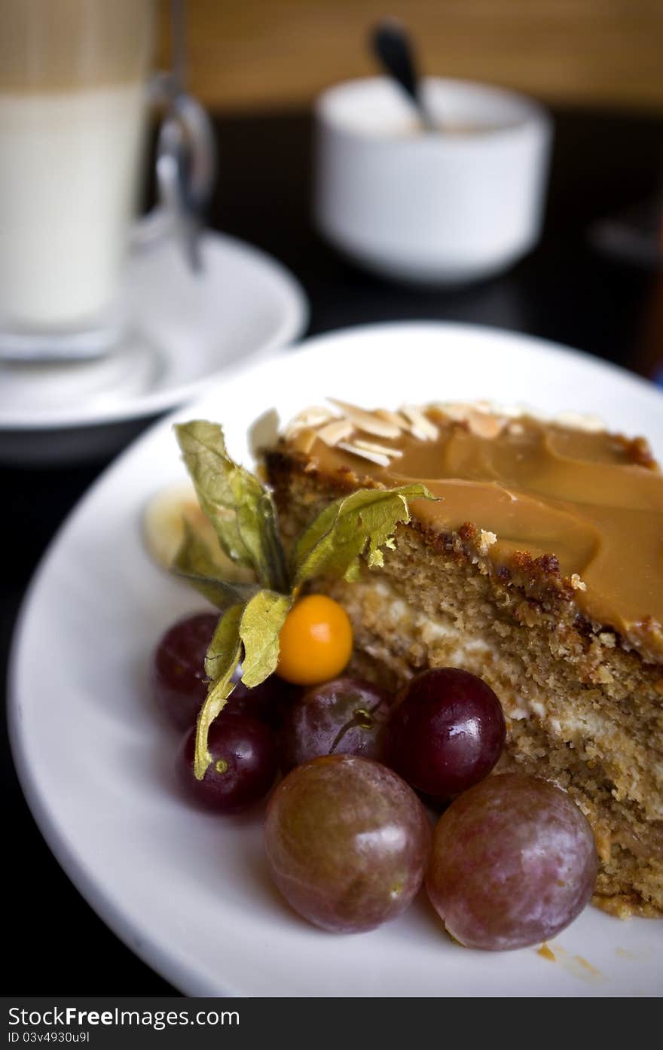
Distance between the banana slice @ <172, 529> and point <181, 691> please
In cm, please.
5.2 cm
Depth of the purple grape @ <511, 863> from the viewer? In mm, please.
263 mm
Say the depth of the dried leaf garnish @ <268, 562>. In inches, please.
12.2 in
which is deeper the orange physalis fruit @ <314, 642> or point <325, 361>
point <325, 361>
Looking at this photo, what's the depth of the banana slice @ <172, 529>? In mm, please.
341 mm
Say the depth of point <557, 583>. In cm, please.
28.3 cm
